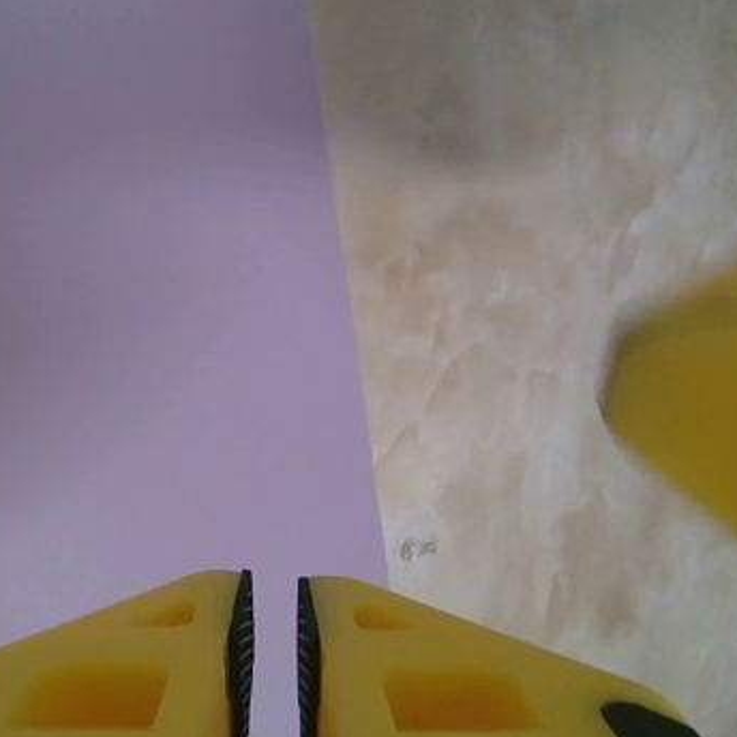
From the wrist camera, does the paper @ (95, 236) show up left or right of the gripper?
left

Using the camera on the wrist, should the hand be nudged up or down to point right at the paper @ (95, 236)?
up

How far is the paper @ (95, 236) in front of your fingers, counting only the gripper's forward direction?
roughly 6.5cm

